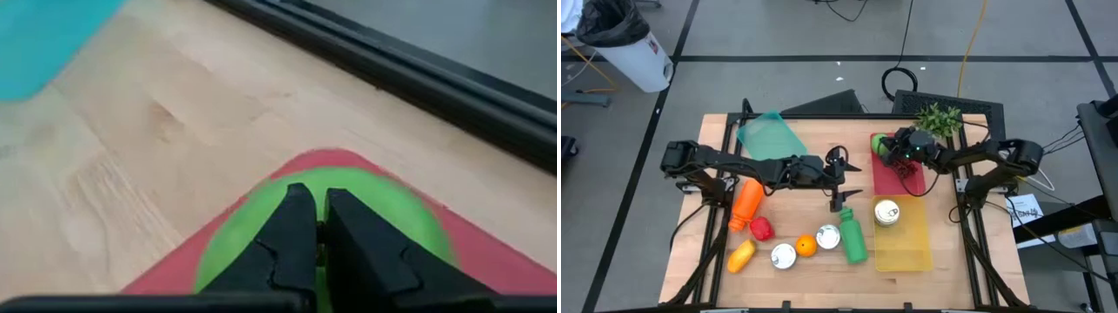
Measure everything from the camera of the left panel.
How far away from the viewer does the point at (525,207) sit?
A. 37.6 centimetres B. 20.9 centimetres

B

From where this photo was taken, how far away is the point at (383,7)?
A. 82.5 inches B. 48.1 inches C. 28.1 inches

A

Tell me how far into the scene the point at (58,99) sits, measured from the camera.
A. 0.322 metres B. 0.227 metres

A

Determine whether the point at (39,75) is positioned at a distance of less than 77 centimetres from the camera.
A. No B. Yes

B

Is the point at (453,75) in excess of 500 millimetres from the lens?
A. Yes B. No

B

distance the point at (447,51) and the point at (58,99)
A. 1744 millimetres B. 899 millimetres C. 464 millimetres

A

